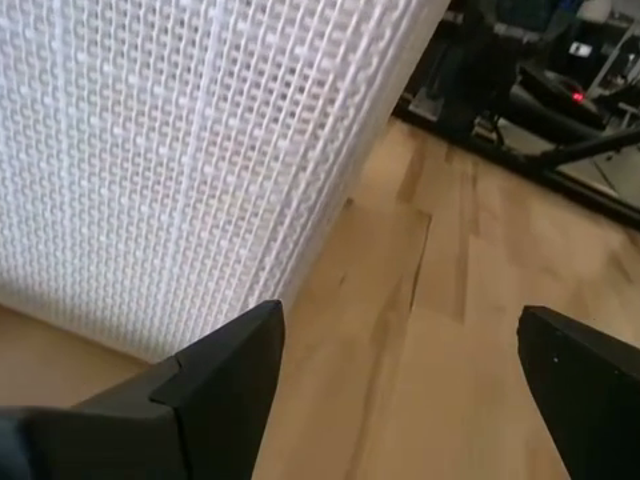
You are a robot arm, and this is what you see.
**Need depth of pixel (564,242) from the camera.
A. 28.1 inches
B. 18.6 inches**
B

**Determine the distance from the lattice wall at (132,147) to pixel (50,220).
A. 2.2 inches
B. 4.4 inches**
A

**Guess how far pixel (447,290) is from the lens.
A. 129.3 inches
B. 59.3 inches
C. 12.5 inches
D. 27.2 inches**
C

**Please verify whether the lens is less than 10 inches from the lattice wall at (132,147).
A. Yes
B. No**
A

**Report the depth value at pixel (252,248).
A. 29.4 inches
B. 13.8 inches
C. 6.5 inches**
C

